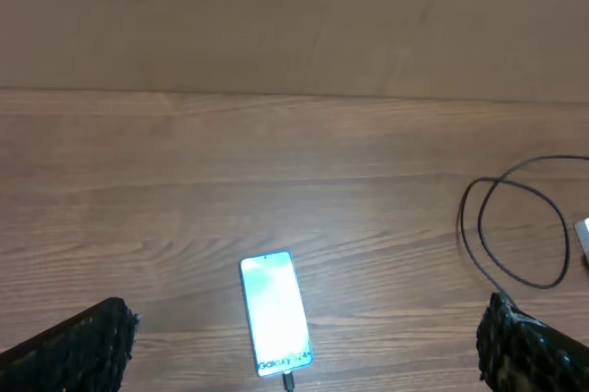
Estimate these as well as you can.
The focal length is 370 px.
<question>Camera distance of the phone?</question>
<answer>0.51 meters</answer>
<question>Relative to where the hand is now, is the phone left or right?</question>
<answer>left</answer>
